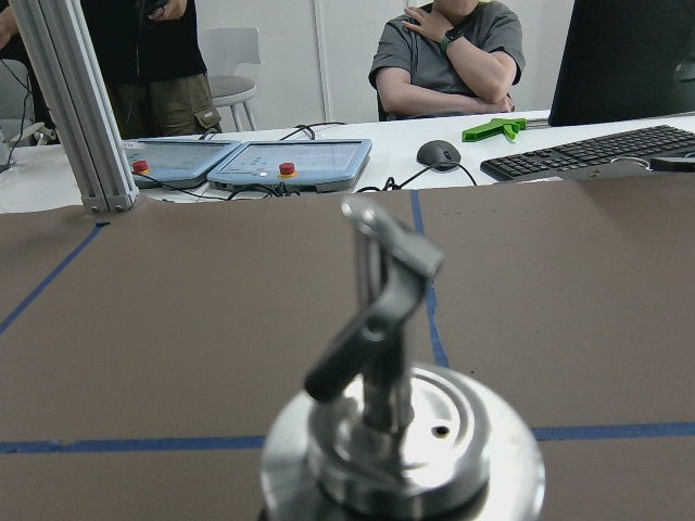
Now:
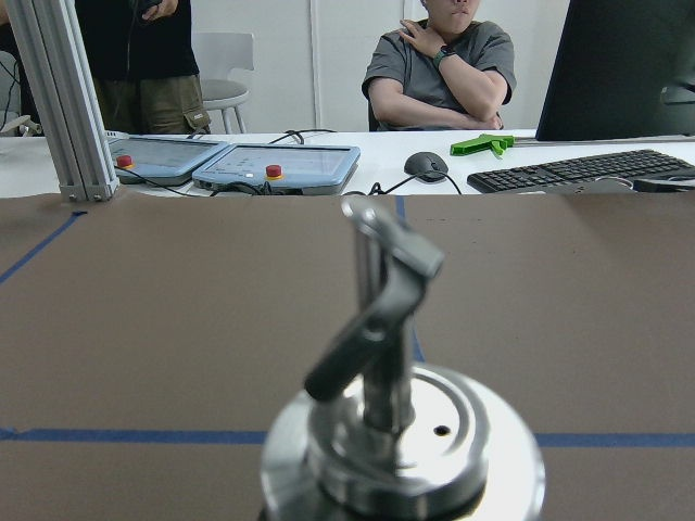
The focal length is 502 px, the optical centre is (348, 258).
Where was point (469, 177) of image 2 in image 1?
[482, 164]
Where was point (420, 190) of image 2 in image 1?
[435, 181]
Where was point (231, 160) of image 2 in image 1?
[245, 159]
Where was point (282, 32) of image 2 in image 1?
[287, 23]
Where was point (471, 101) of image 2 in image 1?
[480, 84]
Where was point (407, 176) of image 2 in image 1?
[422, 167]
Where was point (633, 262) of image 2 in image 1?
[652, 247]
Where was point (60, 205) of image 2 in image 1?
[83, 217]
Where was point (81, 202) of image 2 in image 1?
[104, 213]
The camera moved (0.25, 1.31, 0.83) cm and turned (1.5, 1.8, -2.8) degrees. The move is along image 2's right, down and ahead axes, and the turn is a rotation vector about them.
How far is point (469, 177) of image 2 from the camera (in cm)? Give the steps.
Match in image 1: (482, 164)
Lens distortion: small
Without the rotation = (482, 164) rotated by (-1.5, -1.8, 2.8) degrees = (469, 184)
Disparity in y = 184 - 177 = 7 px, too small to triangulate
Depth by eye ≈ 96.7 cm
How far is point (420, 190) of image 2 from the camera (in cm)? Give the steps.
Match in image 1: (435, 181)
Lens distortion: small
Without the rotation = (435, 181) rotated by (-1.5, -1.8, 2.8) degrees = (422, 199)
Disparity in y = 199 - 190 = 9 px, too small to triangulate
Depth by eye ≈ 94.1 cm
